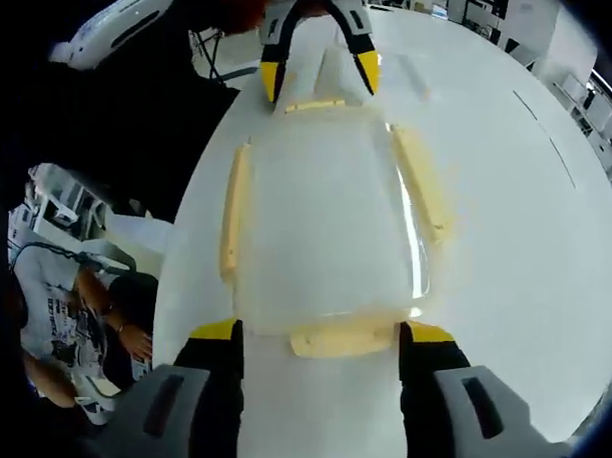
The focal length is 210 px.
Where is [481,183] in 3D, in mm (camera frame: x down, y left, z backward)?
(-46, -170, -150)

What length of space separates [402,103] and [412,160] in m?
0.11

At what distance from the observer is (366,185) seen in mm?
166

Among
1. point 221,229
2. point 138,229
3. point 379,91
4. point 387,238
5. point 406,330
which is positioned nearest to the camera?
point 406,330

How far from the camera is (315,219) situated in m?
0.16

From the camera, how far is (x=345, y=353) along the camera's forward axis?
11.8 centimetres

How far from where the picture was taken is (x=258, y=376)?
119mm

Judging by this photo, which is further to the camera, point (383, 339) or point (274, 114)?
point (274, 114)

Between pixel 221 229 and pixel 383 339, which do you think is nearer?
pixel 383 339

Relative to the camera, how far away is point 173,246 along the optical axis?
173 mm

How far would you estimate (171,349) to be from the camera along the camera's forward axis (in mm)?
133

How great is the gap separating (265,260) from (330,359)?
84 millimetres

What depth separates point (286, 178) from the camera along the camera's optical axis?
18.0cm

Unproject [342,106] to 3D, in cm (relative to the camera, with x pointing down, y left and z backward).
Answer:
(-14.4, -4.0, -21.5)

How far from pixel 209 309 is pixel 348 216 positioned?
0.424 ft

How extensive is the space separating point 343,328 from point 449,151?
195 mm

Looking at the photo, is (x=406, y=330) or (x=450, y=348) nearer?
(x=450, y=348)

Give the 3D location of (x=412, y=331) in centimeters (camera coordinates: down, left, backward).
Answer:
(5.1, -5.2, -8.6)

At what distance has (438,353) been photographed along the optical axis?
6.3cm

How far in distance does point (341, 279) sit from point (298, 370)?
7.0 centimetres

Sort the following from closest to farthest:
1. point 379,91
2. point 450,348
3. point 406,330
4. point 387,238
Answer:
point 450,348 < point 406,330 < point 387,238 < point 379,91

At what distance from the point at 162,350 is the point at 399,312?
0.654ft

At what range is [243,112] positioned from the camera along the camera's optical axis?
0.24 meters
